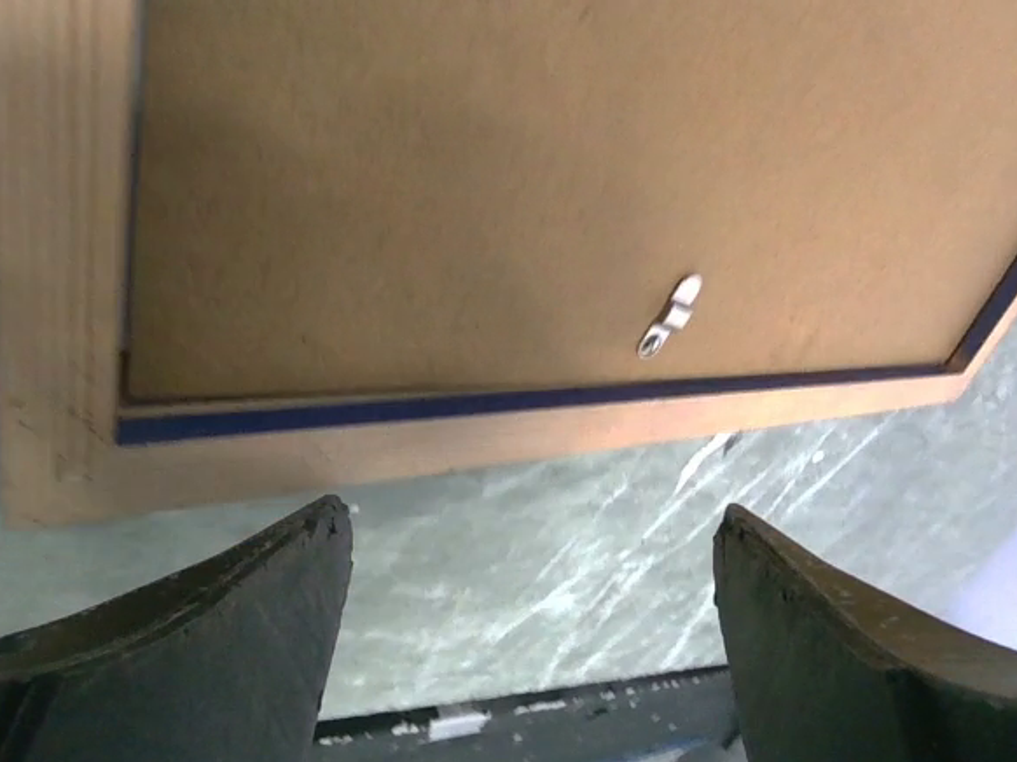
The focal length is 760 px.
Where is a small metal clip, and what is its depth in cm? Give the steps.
Location: (675, 315)
Edge pixels: (646, 357), (699, 277)
Size in pixels = √((699 - 646)² + (357 - 277)²) = 96 px
True size ≈ 2.4 cm
Distance from the camera = focal length · true size / size in pixels = 760 · 2.4 / 96 = 19.0 cm
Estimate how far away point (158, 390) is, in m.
0.127
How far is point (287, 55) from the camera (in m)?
0.107
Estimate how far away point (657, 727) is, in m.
0.421
